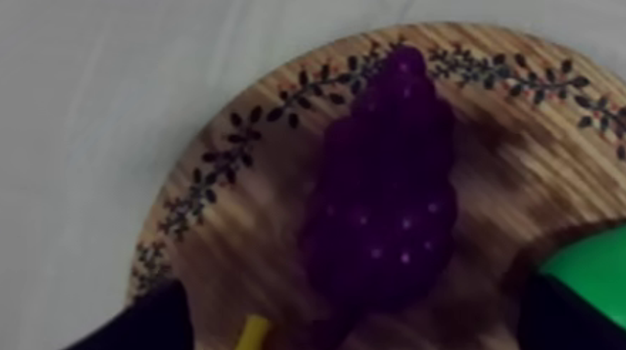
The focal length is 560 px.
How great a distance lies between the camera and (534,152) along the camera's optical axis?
0.239 meters

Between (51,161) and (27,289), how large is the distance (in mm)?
76

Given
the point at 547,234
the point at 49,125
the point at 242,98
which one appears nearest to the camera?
the point at 547,234

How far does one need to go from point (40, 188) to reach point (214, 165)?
11.7 cm

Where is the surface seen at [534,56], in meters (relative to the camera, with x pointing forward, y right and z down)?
(0.238, 0.102, -0.056)

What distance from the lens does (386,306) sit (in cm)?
20.8

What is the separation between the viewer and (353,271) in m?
0.202

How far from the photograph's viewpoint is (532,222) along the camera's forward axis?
0.778ft

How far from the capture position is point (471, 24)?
0.804 ft

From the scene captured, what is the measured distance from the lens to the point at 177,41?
29.2 centimetres

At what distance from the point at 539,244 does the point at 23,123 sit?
0.298 meters

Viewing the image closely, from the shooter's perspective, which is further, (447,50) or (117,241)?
(117,241)

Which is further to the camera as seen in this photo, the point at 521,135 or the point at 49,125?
the point at 49,125

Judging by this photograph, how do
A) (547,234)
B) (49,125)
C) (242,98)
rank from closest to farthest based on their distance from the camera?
(547,234), (242,98), (49,125)

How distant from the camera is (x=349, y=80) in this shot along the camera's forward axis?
26.1 cm

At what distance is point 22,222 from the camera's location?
0.297 m

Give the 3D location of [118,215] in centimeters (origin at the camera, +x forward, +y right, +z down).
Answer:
(28.3, -10.4, 2.1)

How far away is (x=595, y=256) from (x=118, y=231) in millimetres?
230

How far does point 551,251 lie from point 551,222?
0.013m

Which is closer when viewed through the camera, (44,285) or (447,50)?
(447,50)

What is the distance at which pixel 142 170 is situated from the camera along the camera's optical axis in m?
0.284

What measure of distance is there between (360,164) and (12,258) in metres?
0.224

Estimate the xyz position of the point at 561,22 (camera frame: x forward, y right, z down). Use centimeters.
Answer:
(24.9, 12.3, -7.7)
